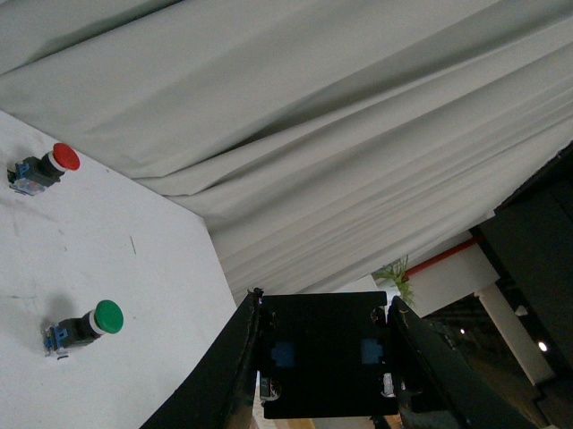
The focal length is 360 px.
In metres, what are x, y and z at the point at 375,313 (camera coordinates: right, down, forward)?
(0.022, 0.024, 0.090)

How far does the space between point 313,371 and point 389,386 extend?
0.018 metres

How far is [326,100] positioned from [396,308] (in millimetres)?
652

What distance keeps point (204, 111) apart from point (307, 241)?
76.0 cm

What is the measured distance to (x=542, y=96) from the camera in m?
1.016

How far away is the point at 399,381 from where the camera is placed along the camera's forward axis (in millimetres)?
82

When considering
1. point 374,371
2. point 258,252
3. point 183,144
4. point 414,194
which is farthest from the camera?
point 414,194

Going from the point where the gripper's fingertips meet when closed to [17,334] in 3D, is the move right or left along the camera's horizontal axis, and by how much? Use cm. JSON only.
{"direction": "left", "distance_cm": 28.0}

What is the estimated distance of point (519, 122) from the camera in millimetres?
1142

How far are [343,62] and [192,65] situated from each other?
258mm

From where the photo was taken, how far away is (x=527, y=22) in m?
0.703

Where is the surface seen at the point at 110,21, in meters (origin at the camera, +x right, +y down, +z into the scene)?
(-0.204, -0.231, 0.409)

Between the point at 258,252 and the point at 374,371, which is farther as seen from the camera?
the point at 258,252

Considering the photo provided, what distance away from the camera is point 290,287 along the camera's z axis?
1713mm

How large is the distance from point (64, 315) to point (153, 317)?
0.180 meters

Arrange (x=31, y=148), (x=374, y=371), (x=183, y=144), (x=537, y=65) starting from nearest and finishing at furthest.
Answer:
(x=374, y=371) → (x=31, y=148) → (x=183, y=144) → (x=537, y=65)

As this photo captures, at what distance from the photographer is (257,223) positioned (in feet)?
3.405

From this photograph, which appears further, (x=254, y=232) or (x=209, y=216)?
(x=254, y=232)

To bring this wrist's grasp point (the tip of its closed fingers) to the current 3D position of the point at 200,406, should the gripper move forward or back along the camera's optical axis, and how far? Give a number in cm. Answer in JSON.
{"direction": "back", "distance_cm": 4.1}

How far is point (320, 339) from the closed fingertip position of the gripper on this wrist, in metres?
0.016

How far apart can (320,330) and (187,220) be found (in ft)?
2.826

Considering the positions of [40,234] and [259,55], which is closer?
[40,234]

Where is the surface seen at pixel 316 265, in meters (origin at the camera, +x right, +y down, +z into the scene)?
(0.131, 0.204, 1.582)

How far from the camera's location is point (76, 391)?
0.389m

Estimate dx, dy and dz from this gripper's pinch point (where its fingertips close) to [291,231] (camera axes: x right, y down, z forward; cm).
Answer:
(0.6, 1.5, 103.9)

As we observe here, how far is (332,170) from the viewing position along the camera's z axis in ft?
3.153

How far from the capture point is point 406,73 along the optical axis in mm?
702
